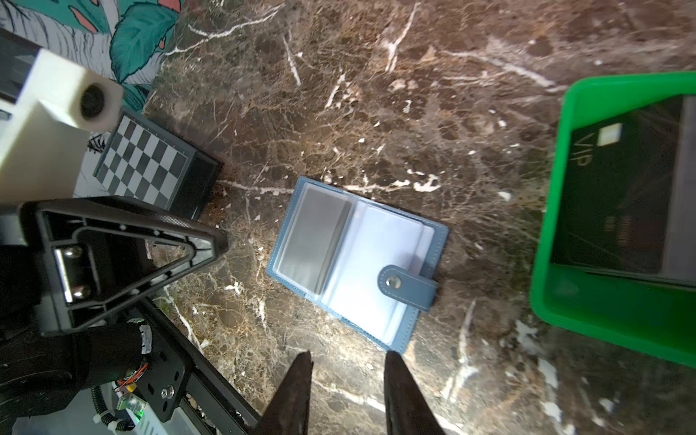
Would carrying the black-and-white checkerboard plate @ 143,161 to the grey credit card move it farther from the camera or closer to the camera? closer
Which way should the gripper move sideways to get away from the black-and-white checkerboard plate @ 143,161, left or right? right
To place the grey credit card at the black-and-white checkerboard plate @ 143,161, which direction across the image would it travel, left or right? left
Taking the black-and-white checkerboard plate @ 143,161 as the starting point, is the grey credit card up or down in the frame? down
